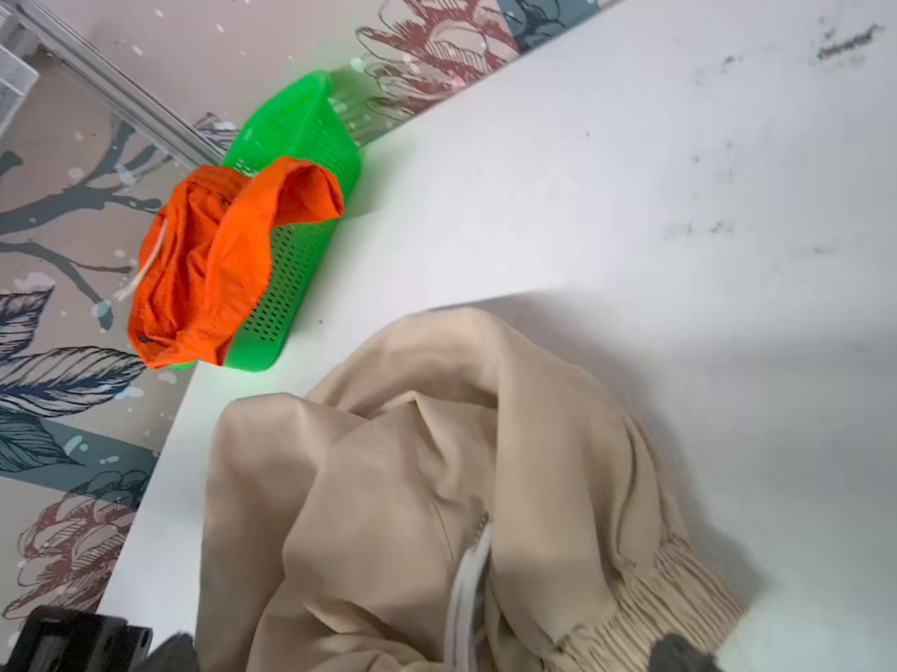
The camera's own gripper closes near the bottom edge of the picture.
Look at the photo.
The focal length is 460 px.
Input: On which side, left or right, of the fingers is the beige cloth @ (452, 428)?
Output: right
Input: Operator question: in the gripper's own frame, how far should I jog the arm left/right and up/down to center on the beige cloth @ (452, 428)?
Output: 1.7 cm right / 3.5 cm down
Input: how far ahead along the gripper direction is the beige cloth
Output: 14.5 cm
